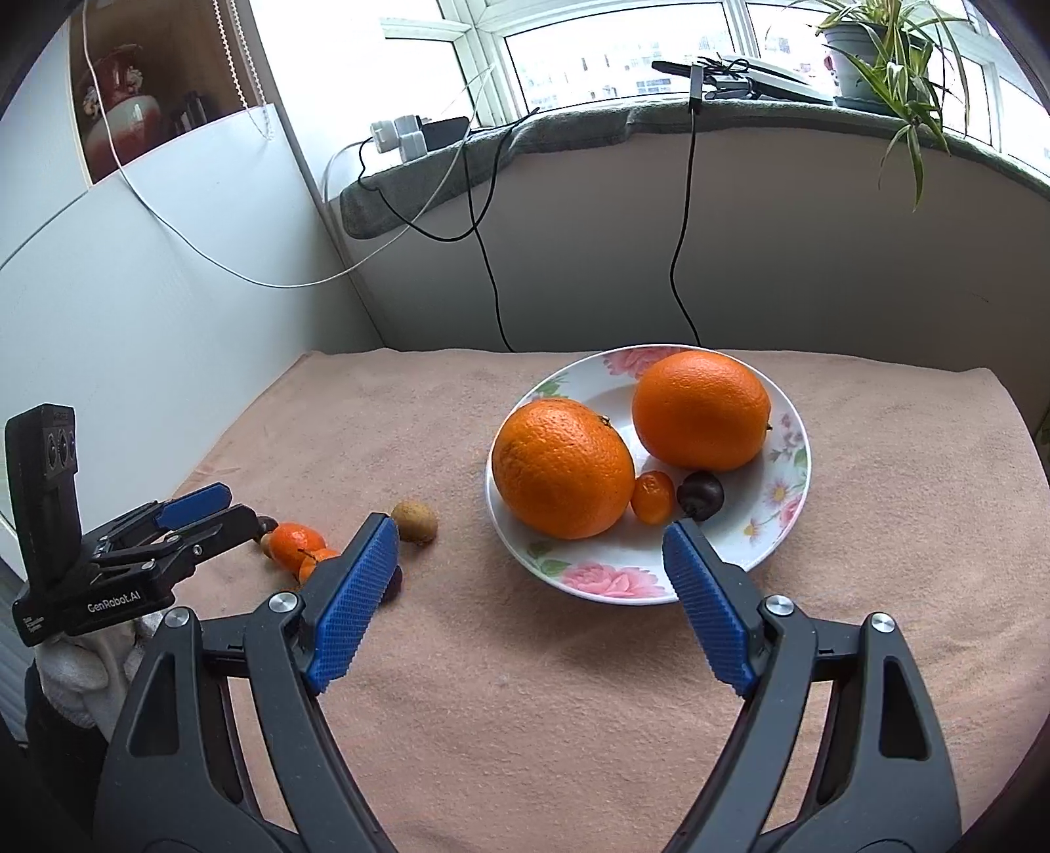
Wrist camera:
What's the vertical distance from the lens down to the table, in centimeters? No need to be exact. 19
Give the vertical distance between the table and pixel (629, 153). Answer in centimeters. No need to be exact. 14
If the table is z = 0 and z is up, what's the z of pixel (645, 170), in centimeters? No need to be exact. 12
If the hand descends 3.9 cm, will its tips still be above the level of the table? Yes.
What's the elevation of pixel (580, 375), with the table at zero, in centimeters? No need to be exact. 3
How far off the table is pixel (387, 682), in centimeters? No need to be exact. 0
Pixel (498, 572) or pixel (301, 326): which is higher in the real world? pixel (301, 326)
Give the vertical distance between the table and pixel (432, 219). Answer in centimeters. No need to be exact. 11
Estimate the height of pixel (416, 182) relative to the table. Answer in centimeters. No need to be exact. 16
